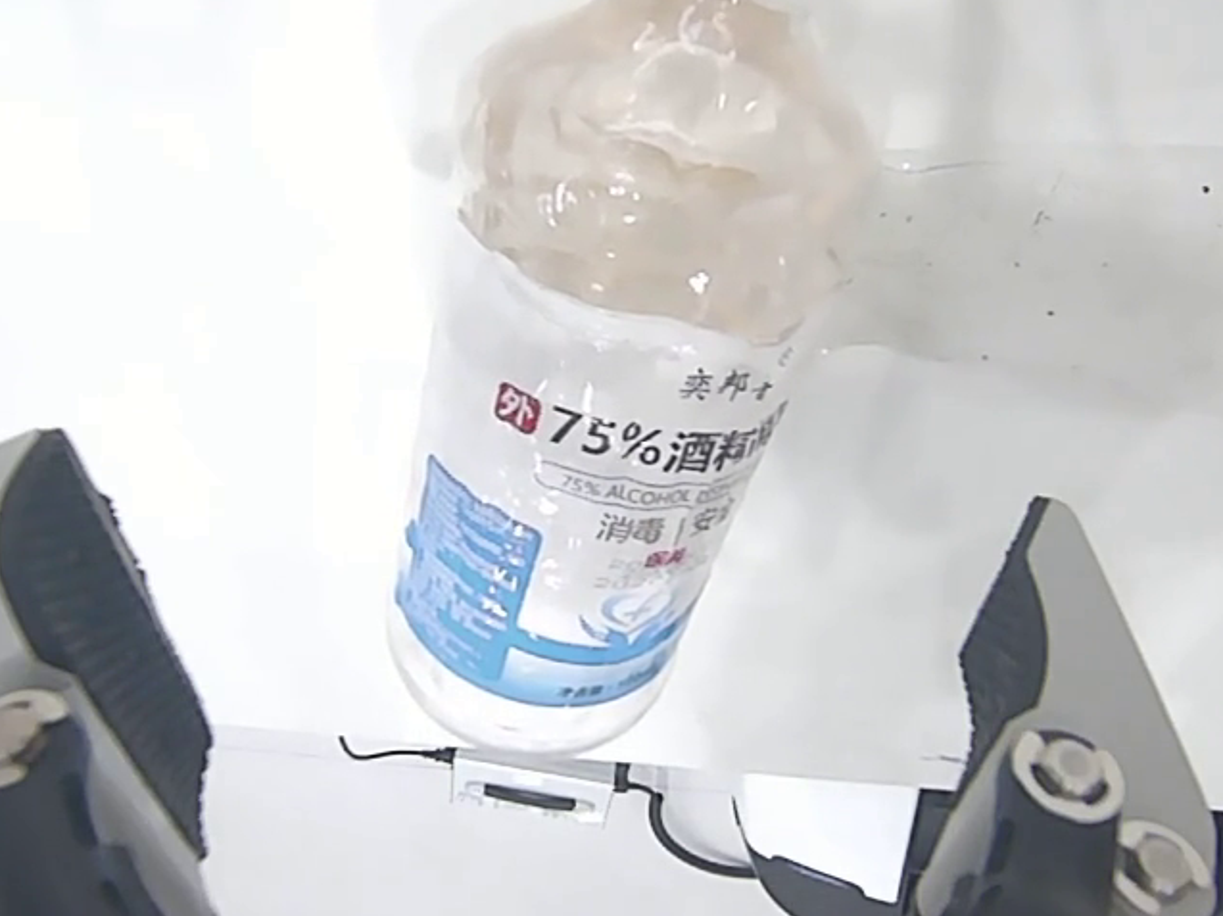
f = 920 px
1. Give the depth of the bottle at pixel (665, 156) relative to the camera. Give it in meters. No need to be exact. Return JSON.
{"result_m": 0.13}
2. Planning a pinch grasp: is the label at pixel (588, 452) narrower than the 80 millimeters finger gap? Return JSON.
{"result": true}
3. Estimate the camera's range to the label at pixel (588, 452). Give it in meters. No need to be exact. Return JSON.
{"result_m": 0.14}
